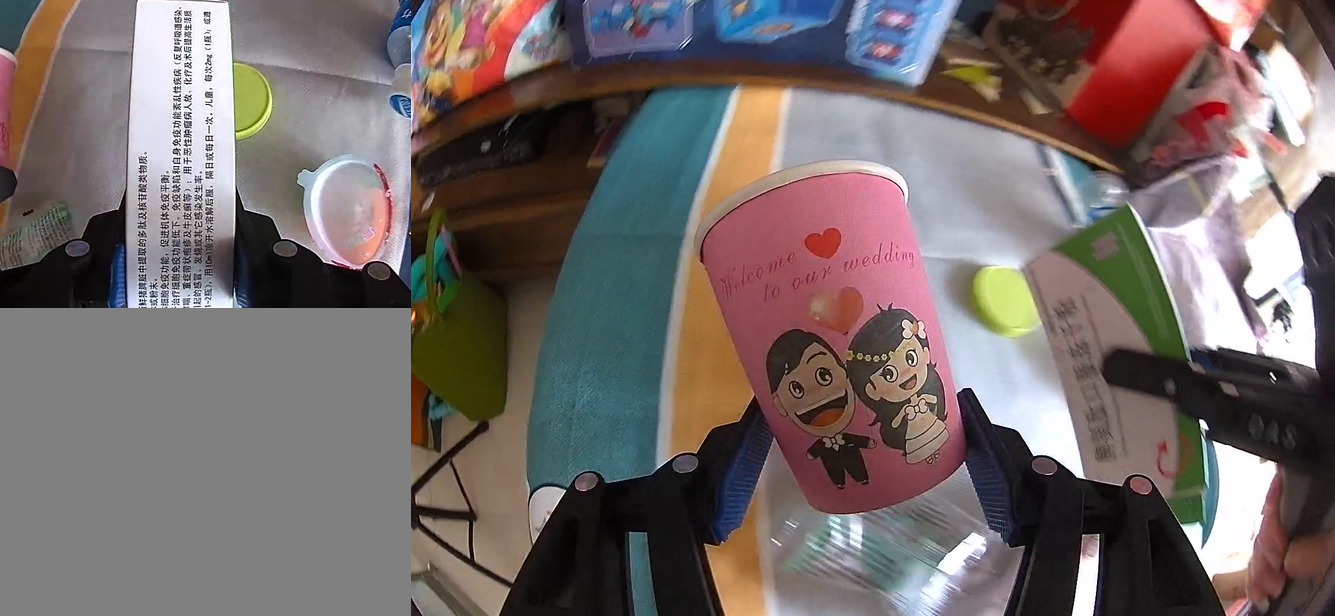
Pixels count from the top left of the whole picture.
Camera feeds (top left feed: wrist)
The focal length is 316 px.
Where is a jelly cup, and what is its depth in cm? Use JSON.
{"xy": [349, 212], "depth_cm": 17.5}
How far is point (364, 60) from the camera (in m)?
0.210
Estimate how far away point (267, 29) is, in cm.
23.8
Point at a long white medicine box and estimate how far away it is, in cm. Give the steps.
Pixel: (180, 191)
Edges: (125, 217), (235, 219)
Size in the image = sqrt((235 - 125)^2 + (219 - 217)^2) = 110 px
Physical size ≈ 3.2 cm
Distance from the camera = focal length * physical size / size in the image = 316 * 3.2 / 110 = 9.2 cm
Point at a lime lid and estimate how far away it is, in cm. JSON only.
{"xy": [252, 100], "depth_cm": 21.3}
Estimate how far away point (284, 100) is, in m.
0.216
